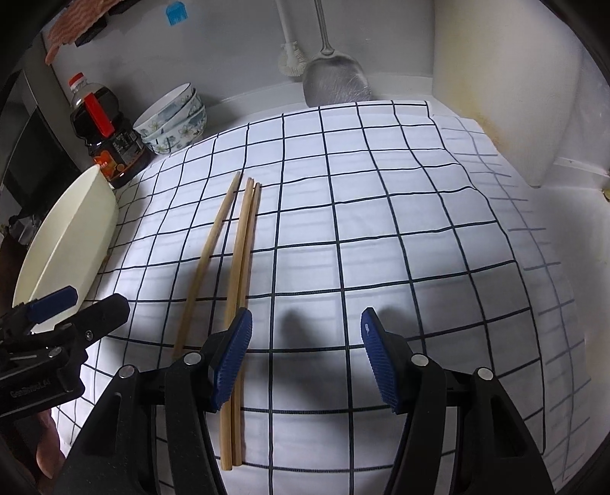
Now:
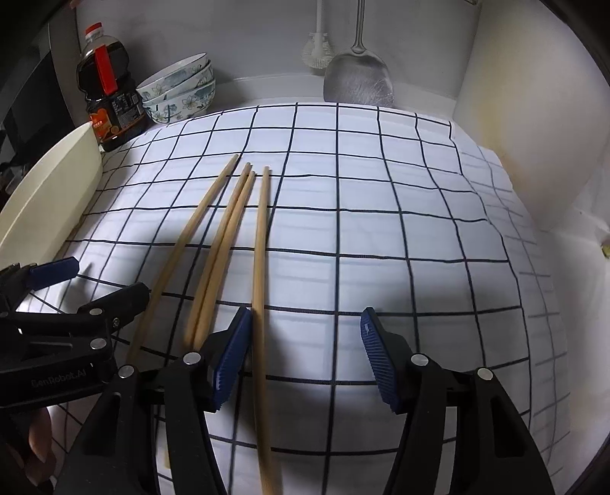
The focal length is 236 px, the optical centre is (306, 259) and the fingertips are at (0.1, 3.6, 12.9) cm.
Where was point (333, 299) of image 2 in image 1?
[338, 279]
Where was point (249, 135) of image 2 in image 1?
[246, 152]
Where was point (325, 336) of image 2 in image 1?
[336, 310]
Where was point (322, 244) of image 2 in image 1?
[323, 235]
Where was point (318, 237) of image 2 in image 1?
[319, 229]
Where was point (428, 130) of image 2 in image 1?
[406, 114]
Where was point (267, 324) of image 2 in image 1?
[286, 308]
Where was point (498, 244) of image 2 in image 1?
[485, 207]
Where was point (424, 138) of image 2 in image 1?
[404, 122]
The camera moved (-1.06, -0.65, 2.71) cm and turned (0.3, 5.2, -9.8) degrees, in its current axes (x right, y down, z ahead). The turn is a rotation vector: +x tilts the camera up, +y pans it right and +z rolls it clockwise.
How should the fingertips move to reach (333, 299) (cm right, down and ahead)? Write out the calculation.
Match in image 1: (338, 279)
Lens distortion: small
Corrected for the turn = (338, 279) rotated by (-0.3, -5.2, 9.8) degrees = (313, 283)
Disparity in x = 313 - 333 = -20 px
Pixels from centre = 313 - 306 = 7 px
Depth = (focal length * move right - pixels from centre * move ahead) / disparity = (236 * (-1.06) - 7 * 2.71) / (-20) = (-250.16 - 18.97) / (-20) = -269.13 / (-20) = 13.5 cm
Right of the camera = (x - centre x) * depth / focal length = (333 - 306) * 13.5 / 236 = 1.5 cm
Down from the camera = (y - centre y) * depth / focal length = (299 - 259) * 13.5 / 236 = 2.3 cm
Offset = (right, down, depth) - fingertips = (1.5, 2.3, 13.5) - (0.1, 3.6, 12.9) = (1.4, -1.3, 0.6) cm
Would closing now pinch that exact spot? maybe
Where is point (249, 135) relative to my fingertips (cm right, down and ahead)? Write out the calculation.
Match in image 1: (246, 152)
Lens distortion: too large to triangulate
Estimated depth ≈ 22.5 cm
Right of the camera ≈ -6.1 cm
Down from the camera ≈ -13.5 cm
Offset = (right, down, depth) - fingertips = (-6.1, -13.5, 22.5) - (0.1, 3.6, 12.9) = (-6.2, -17.1, 9.6) cm
Would closing now pinch that exact spot? no
